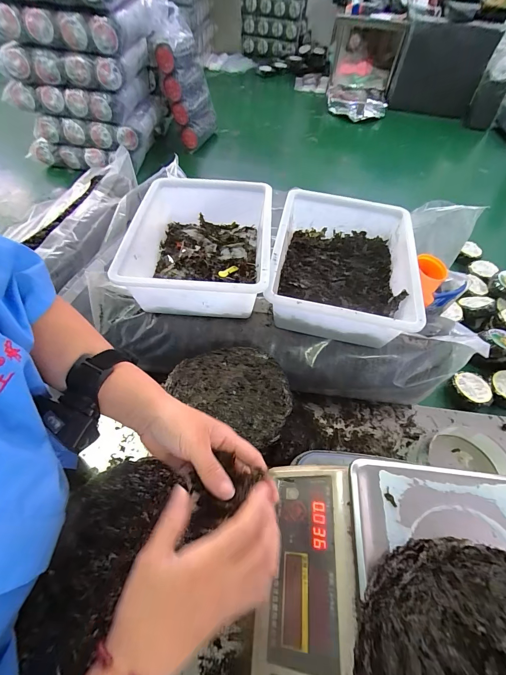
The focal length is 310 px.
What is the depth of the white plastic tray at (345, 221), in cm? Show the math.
Edges: (264, 291), (422, 291)
Actual size ~ 33.5 cm
Apparent size = 422 - 264 = 158 px
Depth = focal length * actual size / apparent size = 310 * 33.5 / 158 = 65.7 cm
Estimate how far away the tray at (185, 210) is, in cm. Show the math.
Edges: (111, 263), (270, 262)
Actual size ~ 34.8 cm
Apparent size = sqrt((270 - 111)**2 + (263 - 262)**2) = 159 px
Depth = focal length * actual size / apparent size = 310 * 34.8 / 159 = 67.8 cm
